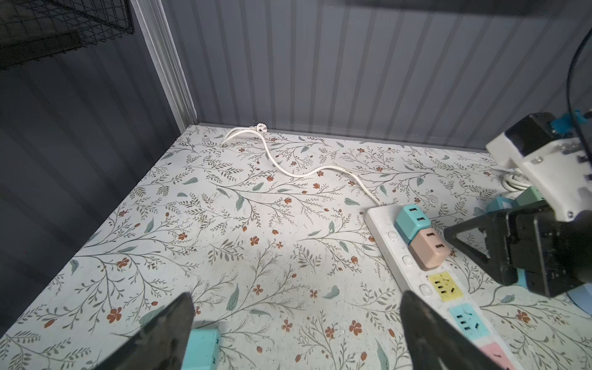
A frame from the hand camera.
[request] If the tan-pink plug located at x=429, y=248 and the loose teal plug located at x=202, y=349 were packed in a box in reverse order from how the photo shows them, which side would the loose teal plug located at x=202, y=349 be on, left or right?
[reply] Right.
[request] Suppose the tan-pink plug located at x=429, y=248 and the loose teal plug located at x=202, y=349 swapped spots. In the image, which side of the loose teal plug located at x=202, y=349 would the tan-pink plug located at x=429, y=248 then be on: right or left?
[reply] Left.
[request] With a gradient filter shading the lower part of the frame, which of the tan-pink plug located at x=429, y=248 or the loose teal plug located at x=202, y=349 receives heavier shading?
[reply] The loose teal plug.
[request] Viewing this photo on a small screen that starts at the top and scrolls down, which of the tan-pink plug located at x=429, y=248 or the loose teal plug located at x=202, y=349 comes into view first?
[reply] The tan-pink plug.
